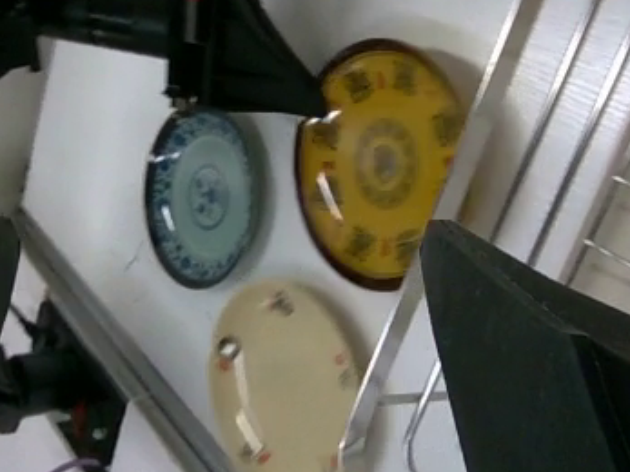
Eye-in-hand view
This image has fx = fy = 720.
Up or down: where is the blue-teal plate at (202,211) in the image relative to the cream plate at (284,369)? up
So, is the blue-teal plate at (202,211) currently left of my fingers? Yes.
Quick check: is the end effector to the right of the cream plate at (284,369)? No.
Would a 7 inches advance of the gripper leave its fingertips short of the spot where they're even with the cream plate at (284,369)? No.
